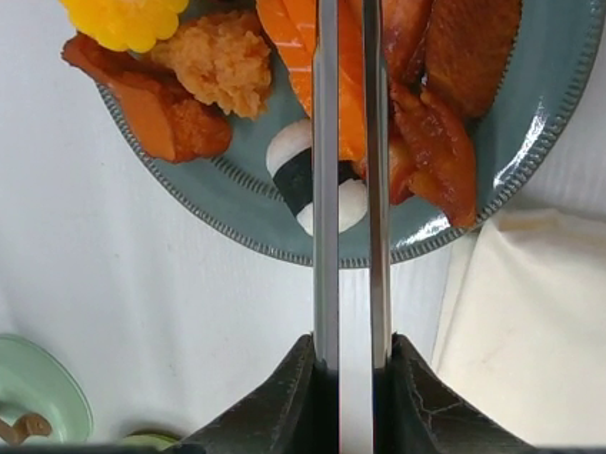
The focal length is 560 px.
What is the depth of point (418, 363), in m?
0.12
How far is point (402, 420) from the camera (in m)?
0.09
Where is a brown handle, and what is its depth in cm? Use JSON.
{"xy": [29, 426], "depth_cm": 41.1}
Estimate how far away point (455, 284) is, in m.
0.26
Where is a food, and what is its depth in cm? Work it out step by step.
Pixel: (216, 54)
Edge pixels: (188, 23), (267, 93)
Size in the image = √((267 − 188)² + (93 − 23)²) = 106 px
True size ≈ 4.0 cm
Distance from the camera = focal length × true size ÷ size in the image = 560 × 4.0 ÷ 106 = 21.1 cm
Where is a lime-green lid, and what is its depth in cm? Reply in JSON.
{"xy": [20, 380], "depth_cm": 40.2}
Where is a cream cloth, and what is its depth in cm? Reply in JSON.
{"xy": [588, 333], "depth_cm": 23.3}
